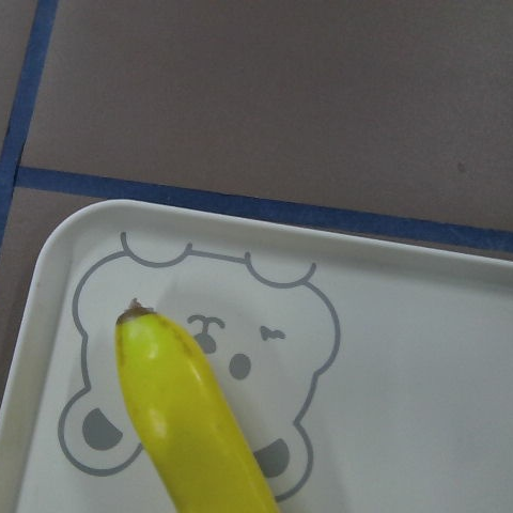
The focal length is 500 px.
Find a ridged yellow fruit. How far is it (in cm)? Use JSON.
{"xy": [189, 432], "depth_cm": 16.6}
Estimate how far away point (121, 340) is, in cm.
17.9
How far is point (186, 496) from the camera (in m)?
0.162
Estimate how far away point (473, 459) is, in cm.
19.9
